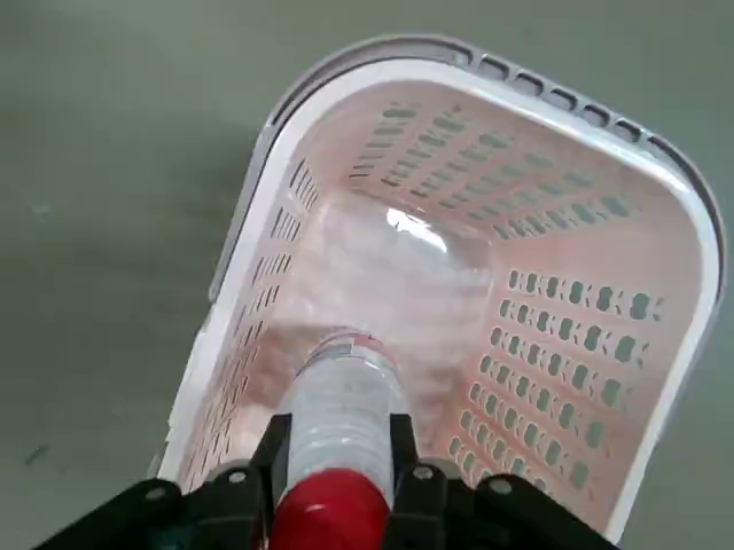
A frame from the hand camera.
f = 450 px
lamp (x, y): Lamp not visible
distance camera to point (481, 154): 0.213 m
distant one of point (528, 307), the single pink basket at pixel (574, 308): Point (528, 307)
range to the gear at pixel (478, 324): No gear in view
